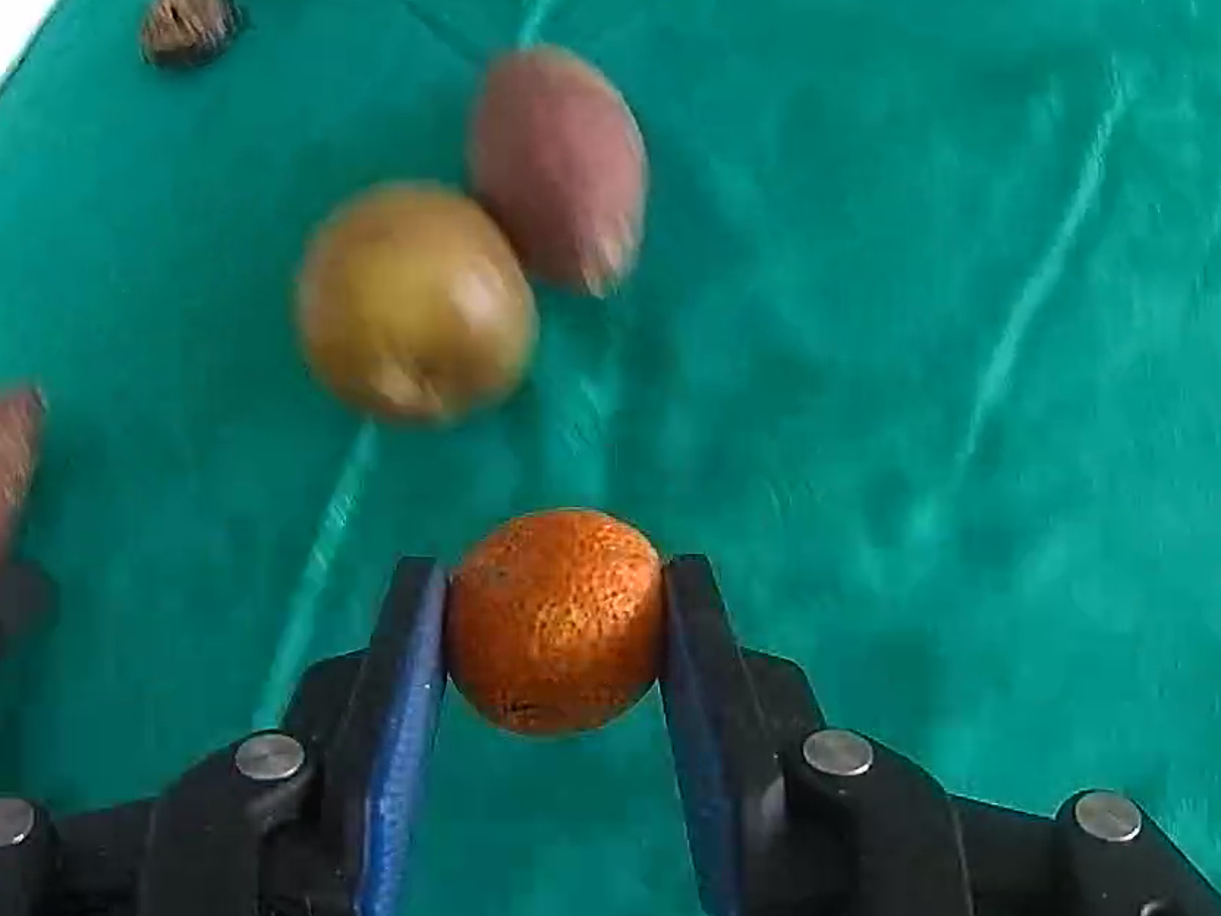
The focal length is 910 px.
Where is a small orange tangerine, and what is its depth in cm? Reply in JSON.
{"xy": [557, 651], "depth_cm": 10.5}
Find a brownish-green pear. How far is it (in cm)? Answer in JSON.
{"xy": [418, 307], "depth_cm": 16.3}
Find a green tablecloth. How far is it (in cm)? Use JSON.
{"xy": [1122, 372], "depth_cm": 15.4}
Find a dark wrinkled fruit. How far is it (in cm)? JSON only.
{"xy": [194, 21], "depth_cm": 28.7}
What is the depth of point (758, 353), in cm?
18.1
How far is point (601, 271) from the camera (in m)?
0.177
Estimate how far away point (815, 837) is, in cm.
6.9
